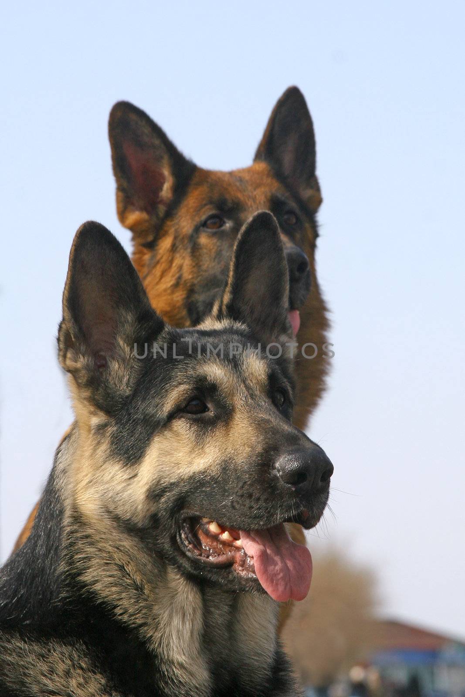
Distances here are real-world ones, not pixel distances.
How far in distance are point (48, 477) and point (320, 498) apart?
1.51 meters

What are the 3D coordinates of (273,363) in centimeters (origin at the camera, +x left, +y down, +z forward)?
(-24, 9, 475)

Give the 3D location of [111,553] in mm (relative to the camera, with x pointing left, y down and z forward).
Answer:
(593, 1009, 3951)

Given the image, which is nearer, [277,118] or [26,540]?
[26,540]

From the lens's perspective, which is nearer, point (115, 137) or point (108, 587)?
point (108, 587)

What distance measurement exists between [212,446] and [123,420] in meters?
0.50

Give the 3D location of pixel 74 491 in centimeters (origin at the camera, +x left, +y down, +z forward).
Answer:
(79, 72, 404)

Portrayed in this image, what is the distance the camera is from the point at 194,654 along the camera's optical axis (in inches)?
153

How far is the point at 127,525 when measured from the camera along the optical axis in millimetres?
3959

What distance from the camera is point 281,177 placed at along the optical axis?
7.77 meters

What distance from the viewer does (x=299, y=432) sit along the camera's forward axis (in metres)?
4.03

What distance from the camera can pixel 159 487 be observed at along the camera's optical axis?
389 cm

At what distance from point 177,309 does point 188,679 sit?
3.66 metres

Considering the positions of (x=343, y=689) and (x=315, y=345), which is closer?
(x=315, y=345)

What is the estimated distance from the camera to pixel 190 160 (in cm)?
752

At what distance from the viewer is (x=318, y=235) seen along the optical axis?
25.3ft

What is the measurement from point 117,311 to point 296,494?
1.42m

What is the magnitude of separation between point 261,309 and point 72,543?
2.02 m

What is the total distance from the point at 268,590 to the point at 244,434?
763 mm

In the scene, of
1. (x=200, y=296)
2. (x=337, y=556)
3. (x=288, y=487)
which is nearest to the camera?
(x=288, y=487)

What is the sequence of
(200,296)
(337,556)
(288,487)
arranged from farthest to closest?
(337,556) > (200,296) > (288,487)

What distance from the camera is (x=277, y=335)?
5.29m

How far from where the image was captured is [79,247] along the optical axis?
4047 millimetres
